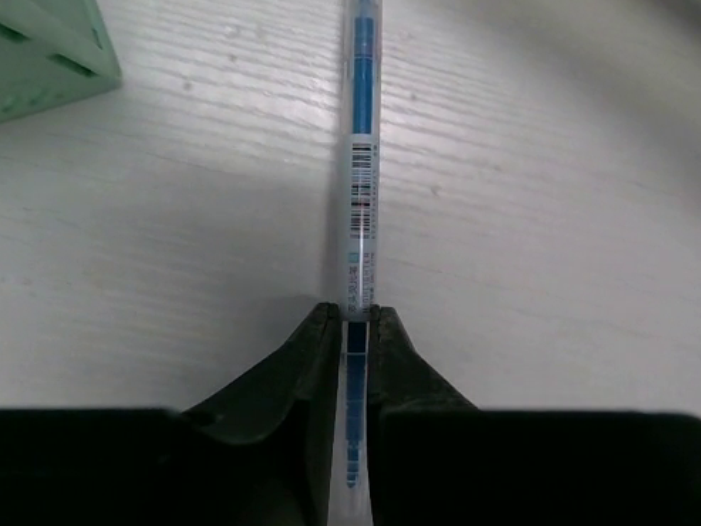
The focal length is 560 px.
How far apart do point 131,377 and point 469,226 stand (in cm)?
10.7

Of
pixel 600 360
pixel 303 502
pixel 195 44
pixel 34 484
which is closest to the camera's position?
pixel 34 484

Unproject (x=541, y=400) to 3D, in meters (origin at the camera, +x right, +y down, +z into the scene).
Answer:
(0.061, 0.044, 0.177)

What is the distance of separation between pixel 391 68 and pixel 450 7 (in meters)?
0.02

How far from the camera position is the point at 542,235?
0.551 feet

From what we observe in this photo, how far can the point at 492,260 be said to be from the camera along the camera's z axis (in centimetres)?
16.7

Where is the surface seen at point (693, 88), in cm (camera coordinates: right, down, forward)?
(10.6, -5.4, 16.6)

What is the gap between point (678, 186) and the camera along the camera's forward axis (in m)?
0.17

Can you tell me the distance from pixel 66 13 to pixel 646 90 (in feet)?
0.51

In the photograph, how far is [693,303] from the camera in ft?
0.58

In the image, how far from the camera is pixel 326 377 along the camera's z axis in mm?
106

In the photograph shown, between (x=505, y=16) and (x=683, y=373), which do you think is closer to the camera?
(x=505, y=16)

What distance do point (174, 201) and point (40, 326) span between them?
0.05m

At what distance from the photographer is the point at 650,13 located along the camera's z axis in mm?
160

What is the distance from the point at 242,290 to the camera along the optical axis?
6.32 inches

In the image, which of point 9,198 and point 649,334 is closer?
point 9,198

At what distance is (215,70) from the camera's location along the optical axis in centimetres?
15.0

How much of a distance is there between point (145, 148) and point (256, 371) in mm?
83

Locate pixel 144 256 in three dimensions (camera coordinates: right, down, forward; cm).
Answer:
(-5.7, -0.2, 15.6)

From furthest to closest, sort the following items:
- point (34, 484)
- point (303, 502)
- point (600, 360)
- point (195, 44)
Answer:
point (600, 360)
point (195, 44)
point (303, 502)
point (34, 484)

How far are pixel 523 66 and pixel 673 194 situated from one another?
6.4cm

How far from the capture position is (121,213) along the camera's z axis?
154 millimetres

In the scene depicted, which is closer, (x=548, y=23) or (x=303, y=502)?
(x=303, y=502)
